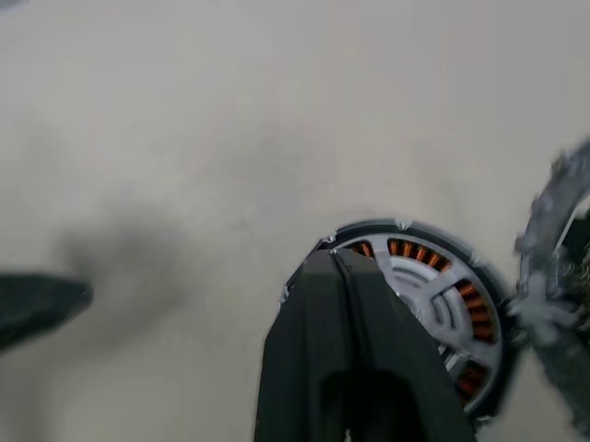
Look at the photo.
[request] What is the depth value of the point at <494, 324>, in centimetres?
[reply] ~12.9 cm.
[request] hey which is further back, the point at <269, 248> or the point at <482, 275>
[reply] The point at <269, 248>.
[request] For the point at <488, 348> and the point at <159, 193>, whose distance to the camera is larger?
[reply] The point at <159, 193>.
